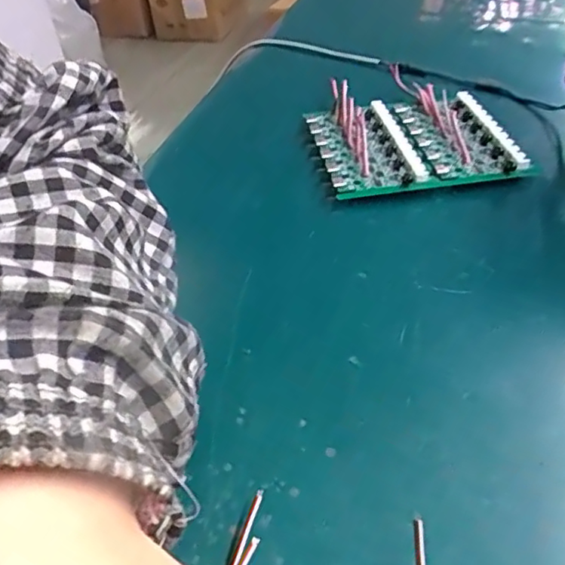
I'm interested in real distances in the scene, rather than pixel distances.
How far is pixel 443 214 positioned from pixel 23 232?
0.234m

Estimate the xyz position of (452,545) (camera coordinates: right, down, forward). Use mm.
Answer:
(58, 90, 201)

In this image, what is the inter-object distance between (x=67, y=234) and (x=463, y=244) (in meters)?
0.209

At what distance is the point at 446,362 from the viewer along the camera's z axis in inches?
10.40

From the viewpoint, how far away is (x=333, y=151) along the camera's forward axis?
0.383 meters

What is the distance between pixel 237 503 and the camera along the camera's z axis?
216 mm

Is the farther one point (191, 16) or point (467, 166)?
point (191, 16)

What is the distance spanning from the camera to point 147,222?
0.276 metres

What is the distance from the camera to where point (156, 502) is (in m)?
0.153

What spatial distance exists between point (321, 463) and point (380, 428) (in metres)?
0.029

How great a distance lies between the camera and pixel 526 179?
35.9cm

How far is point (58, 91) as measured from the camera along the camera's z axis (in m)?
0.252

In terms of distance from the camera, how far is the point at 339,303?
0.291 m

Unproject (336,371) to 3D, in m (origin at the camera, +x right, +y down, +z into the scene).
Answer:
(0.024, 0.040, 0.261)

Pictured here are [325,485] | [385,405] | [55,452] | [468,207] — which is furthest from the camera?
[468,207]

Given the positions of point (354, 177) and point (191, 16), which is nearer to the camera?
point (354, 177)

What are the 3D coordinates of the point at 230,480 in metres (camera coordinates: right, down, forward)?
(-0.020, 0.075, 0.223)

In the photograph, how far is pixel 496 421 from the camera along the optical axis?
23.8 cm

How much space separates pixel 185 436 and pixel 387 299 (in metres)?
0.141

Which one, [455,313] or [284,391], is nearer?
[284,391]

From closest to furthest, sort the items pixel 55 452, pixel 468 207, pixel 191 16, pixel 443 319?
pixel 55 452 < pixel 443 319 < pixel 468 207 < pixel 191 16

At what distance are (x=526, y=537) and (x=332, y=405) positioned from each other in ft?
0.279

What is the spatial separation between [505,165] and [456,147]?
3.5cm
